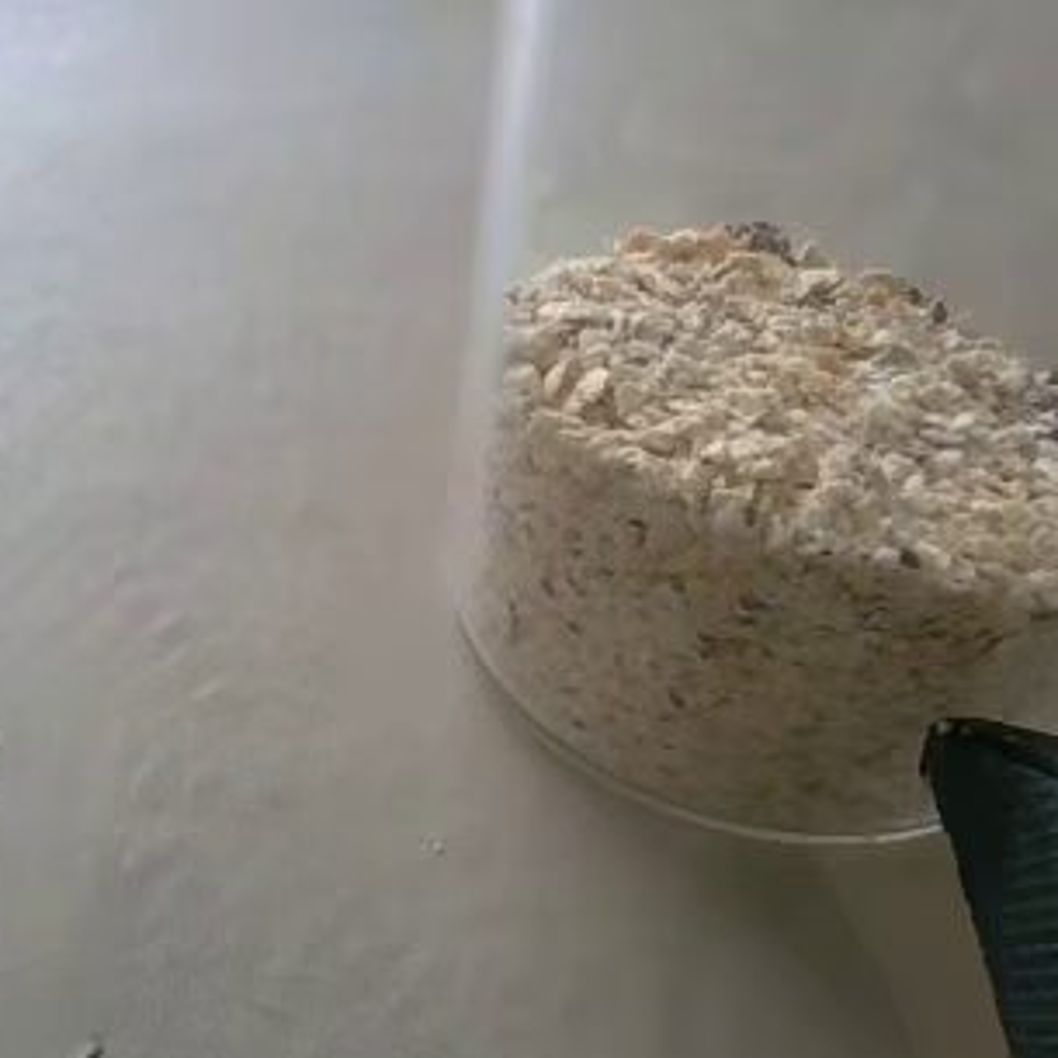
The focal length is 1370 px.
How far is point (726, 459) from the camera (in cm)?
10.9
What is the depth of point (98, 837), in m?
0.123
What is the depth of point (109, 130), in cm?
19.4
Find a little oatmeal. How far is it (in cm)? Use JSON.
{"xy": [789, 511], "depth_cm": 10.6}
